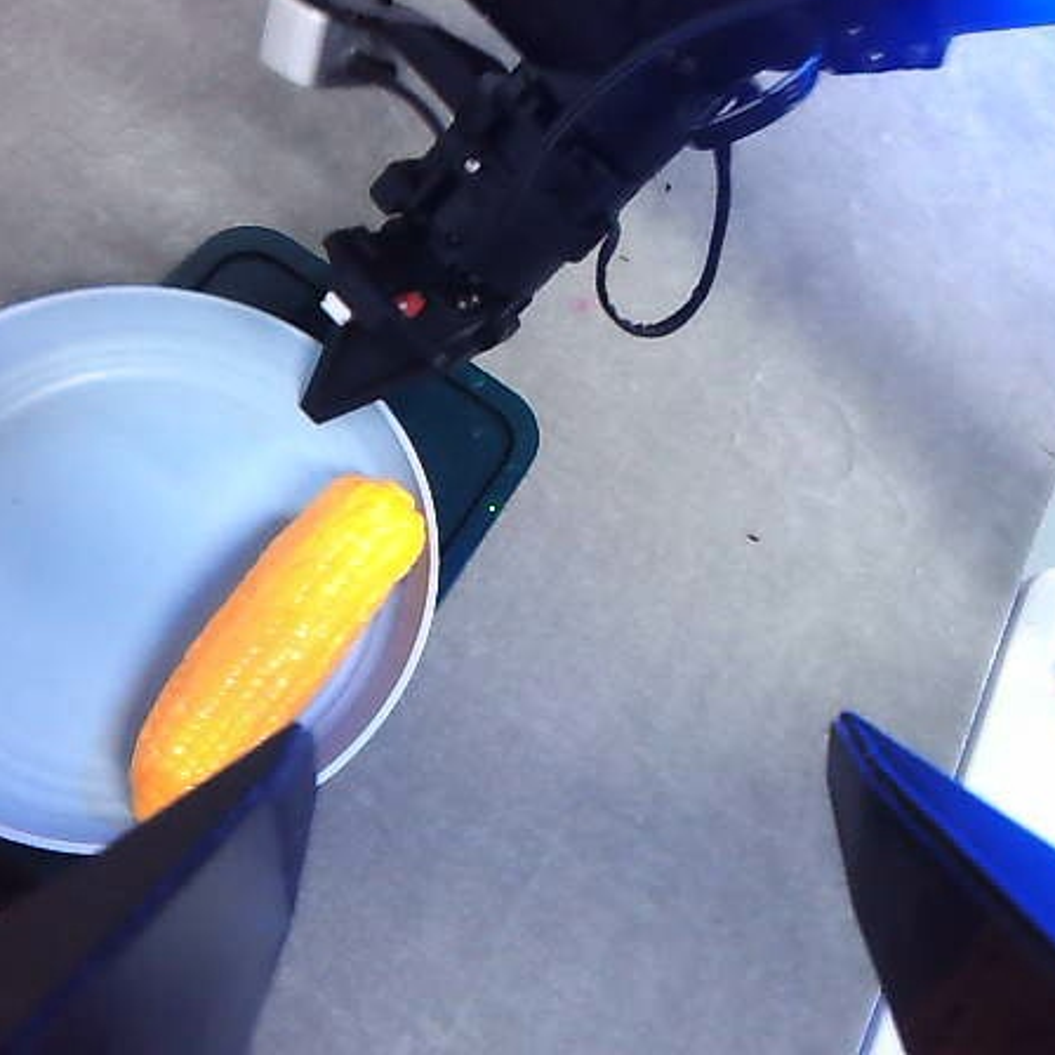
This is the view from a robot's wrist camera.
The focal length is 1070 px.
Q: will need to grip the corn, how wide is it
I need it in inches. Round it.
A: 2
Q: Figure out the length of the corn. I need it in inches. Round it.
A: 6
